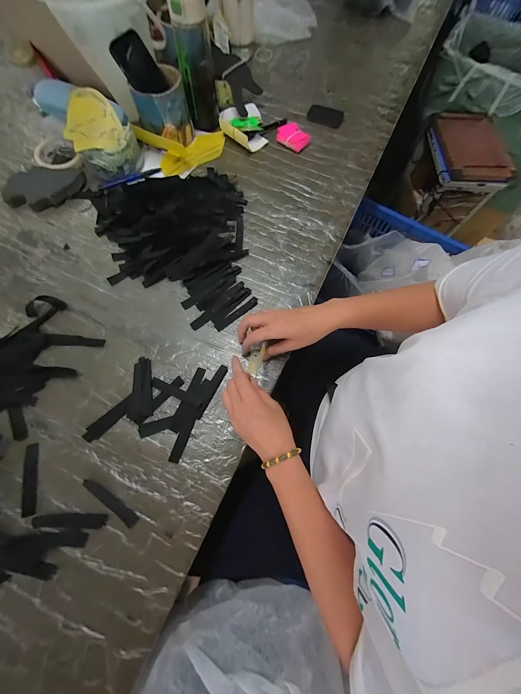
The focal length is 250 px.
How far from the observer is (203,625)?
13.05 inches

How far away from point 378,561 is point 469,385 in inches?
5.52

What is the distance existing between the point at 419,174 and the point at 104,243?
1.327 m

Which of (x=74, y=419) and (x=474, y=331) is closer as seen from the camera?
(x=474, y=331)

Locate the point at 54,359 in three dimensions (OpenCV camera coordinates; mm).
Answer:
(-337, 21, 404)

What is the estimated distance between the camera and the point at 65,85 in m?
0.471

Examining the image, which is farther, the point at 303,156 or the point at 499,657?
the point at 303,156

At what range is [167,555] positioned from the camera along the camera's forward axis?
31.9 cm

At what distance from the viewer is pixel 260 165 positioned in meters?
0.570

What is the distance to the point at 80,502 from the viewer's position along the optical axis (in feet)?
1.110

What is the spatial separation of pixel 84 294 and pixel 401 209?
1.390 meters

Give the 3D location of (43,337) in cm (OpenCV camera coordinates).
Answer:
(-36.3, -1.6, 41.4)

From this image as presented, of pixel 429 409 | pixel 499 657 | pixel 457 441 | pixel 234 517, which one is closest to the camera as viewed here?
pixel 499 657

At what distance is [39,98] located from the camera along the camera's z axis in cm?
47.6

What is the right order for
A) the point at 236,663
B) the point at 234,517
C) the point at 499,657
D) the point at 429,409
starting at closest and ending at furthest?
the point at 499,657 → the point at 429,409 → the point at 236,663 → the point at 234,517

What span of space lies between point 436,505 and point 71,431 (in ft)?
1.471

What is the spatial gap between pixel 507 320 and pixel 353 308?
0.185 metres

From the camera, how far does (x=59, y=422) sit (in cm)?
37.2

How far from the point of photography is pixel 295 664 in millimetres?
292

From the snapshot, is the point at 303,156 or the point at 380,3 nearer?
the point at 303,156

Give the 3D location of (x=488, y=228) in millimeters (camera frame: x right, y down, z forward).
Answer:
(1309, -682, 1419)

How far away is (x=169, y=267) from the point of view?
0.454m

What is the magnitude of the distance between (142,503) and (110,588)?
0.308 ft
